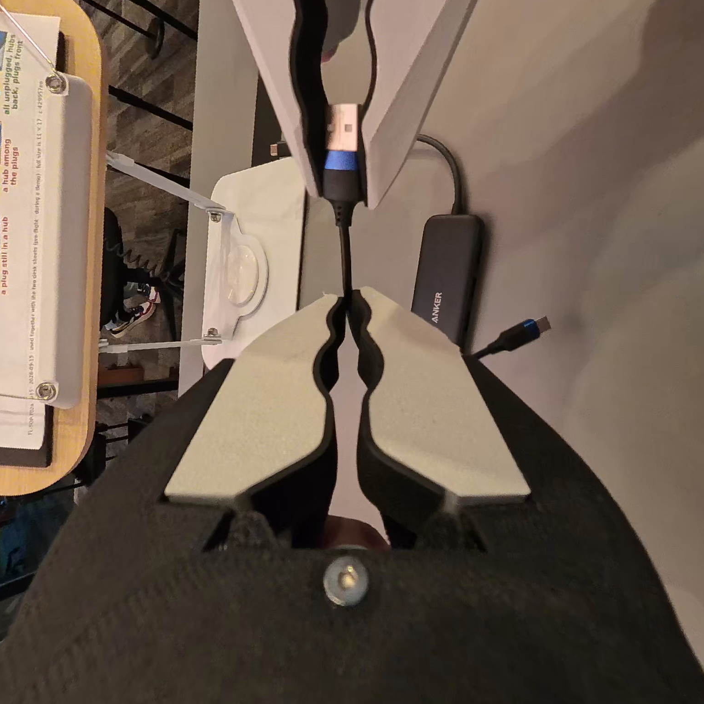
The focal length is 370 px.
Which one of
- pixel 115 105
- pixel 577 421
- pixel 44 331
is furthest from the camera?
pixel 115 105

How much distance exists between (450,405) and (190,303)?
463mm

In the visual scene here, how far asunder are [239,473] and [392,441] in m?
0.03

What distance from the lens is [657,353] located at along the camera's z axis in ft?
0.59

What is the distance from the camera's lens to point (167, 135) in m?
2.22

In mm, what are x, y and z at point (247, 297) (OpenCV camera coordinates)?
(-106, -58, 372)

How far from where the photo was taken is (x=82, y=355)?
0.25 meters

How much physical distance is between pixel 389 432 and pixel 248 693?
0.04 m

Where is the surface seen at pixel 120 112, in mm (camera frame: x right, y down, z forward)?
(-1796, -1873, 2715)

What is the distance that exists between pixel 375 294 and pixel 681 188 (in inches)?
6.54

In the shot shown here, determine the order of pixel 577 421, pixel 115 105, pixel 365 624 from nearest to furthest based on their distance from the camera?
pixel 365 624 < pixel 577 421 < pixel 115 105

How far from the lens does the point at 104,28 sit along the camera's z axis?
291.8 centimetres

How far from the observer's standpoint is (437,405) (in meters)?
0.08

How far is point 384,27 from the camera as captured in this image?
0.08m

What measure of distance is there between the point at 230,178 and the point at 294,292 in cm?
17.2

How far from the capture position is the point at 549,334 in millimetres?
209

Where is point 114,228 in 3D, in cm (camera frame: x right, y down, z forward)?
(-95.2, -50.5, 143.8)

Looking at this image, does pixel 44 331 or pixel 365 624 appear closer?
pixel 365 624

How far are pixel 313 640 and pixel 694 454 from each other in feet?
0.68

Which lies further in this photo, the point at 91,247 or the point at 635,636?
the point at 91,247

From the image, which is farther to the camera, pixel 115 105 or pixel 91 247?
pixel 115 105

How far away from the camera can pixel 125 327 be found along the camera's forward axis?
7.560 ft

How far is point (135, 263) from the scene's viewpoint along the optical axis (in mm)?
2478
